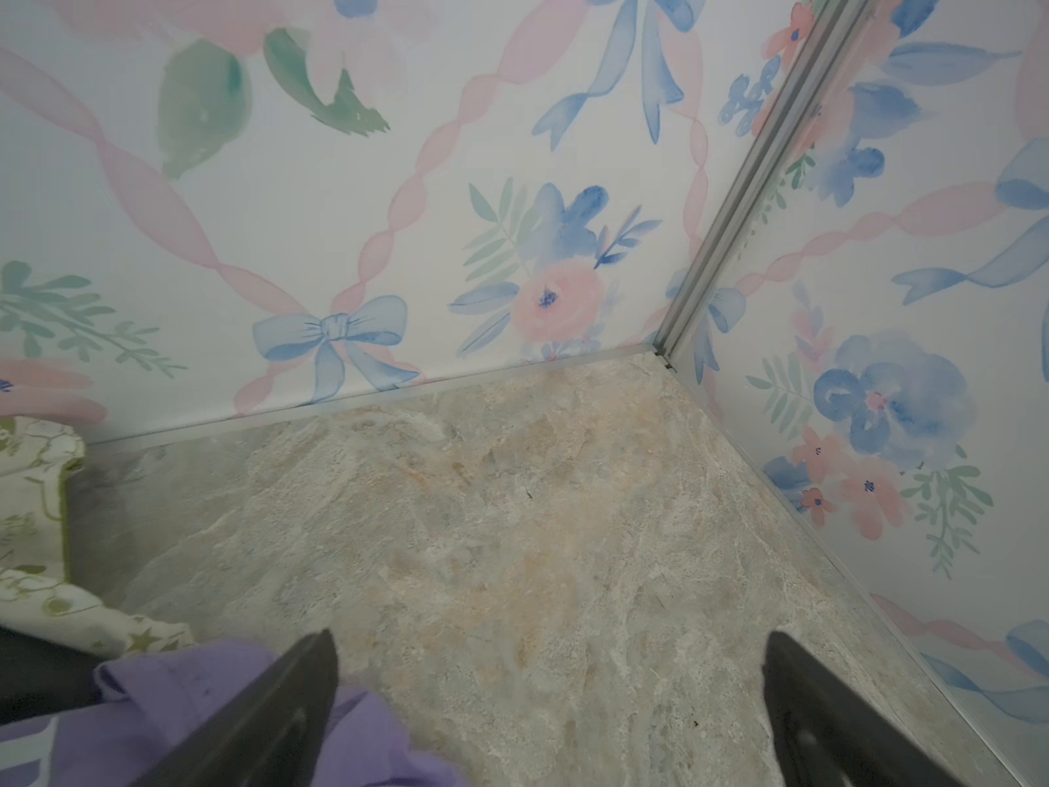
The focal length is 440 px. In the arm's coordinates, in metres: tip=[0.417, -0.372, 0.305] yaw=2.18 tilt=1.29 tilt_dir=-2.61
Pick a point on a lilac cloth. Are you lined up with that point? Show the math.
Lilac cloth: pixel (99, 744)
Spot straight below the gripper: below the image
Gap right in the image: about -0.168 m
Gap up in the image: about 0.017 m
Image right, in the arm's axes = (cos(yaw), sin(yaw)) = (cos(2.18), sin(2.18)) = (-0.572, 0.820)
Image up, in the arm's axes = (-sin(yaw), cos(yaw)) = (-0.820, -0.572)
Move = gap right * image right + gap up * image up = -0.168 * (-0.572, 0.820) + 0.017 * (-0.820, -0.572) = (0.082, -0.147) m
New position = tip + move = (0.417, -0.372) + (0.082, -0.147) = (0.499, -0.519) m
Length of the move = sqrt(0.082^2 + (-0.147)^2) = 0.168 m
Lined up (within 0.02 m)? 0.168 >= 0.02, so no
